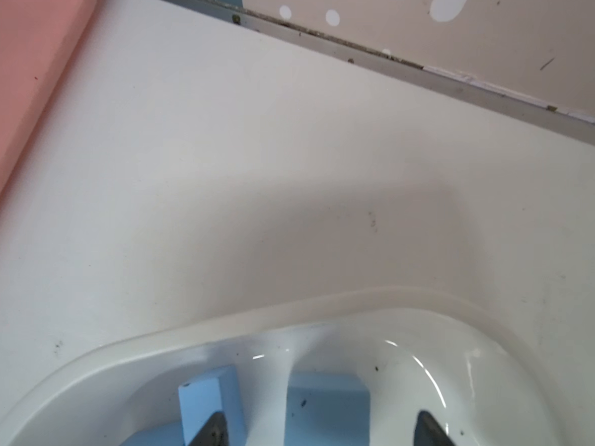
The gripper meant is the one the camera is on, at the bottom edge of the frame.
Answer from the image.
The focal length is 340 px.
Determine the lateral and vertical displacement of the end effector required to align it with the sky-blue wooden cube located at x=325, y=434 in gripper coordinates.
right: 0.1 centimetres, then down: 2.2 centimetres
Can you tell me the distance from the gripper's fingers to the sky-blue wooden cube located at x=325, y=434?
2.6 centimetres
